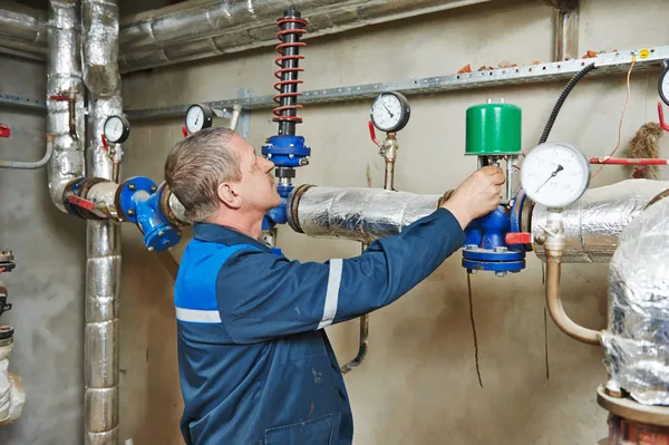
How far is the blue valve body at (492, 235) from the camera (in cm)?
116.4
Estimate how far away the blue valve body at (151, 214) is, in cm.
183.3
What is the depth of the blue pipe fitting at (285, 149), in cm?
150.9
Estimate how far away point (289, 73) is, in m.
1.556
